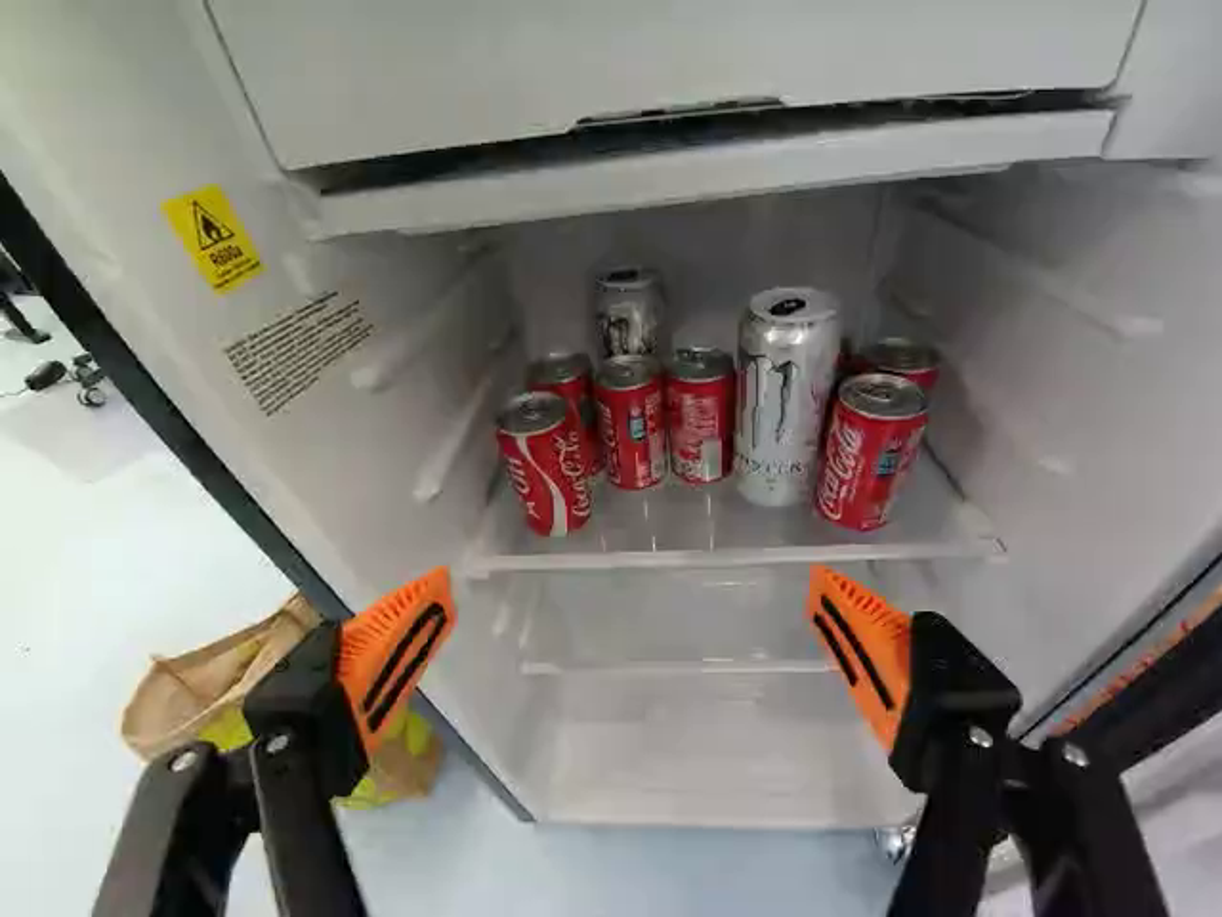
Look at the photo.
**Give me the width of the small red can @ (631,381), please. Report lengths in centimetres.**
5.1 centimetres

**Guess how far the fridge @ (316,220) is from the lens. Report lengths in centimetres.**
20.8 centimetres

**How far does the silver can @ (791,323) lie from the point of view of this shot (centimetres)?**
27.1 centimetres

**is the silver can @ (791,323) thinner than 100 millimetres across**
yep

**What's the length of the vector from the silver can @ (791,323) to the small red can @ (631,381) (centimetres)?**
11.9 centimetres

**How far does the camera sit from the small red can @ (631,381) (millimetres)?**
339 millimetres

